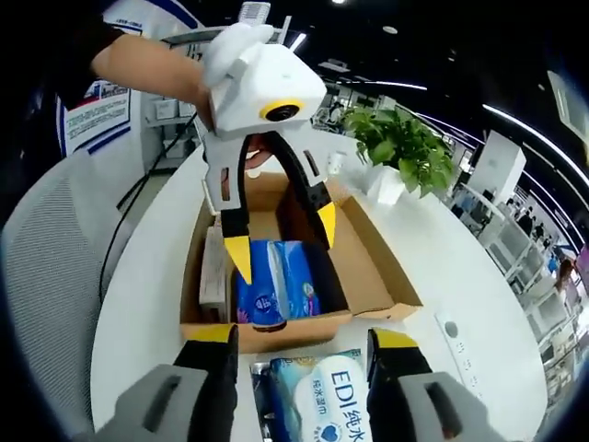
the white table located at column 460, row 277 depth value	39.3cm
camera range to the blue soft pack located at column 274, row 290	20.1cm
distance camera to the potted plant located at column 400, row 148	44.0cm
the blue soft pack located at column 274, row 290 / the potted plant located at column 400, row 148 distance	48.4cm
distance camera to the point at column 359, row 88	468.2cm
